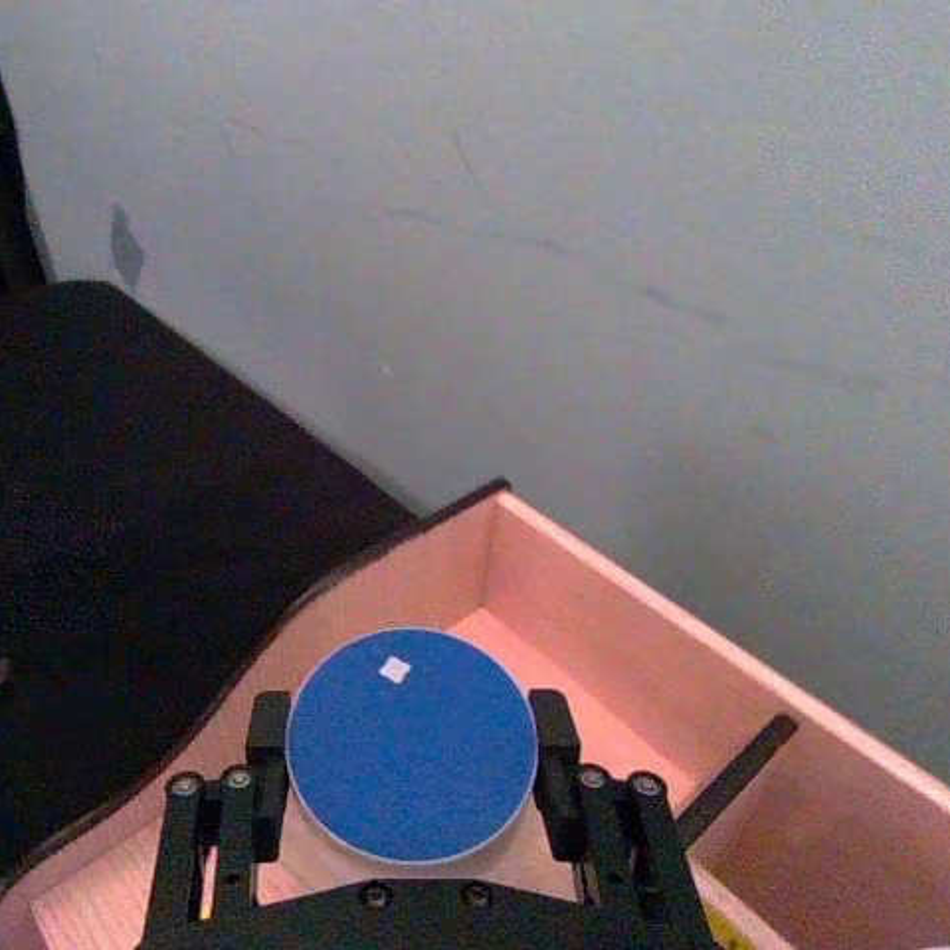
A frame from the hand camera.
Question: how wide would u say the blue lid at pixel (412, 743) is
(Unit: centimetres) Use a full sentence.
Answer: To grasp the blue lid at pixel (412, 743), the gripper must open about 4.5 centimetres.

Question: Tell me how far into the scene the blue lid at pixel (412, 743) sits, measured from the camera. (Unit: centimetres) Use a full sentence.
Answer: The range from the camera to the blue lid at pixel (412, 743) is 14.2 centimetres.

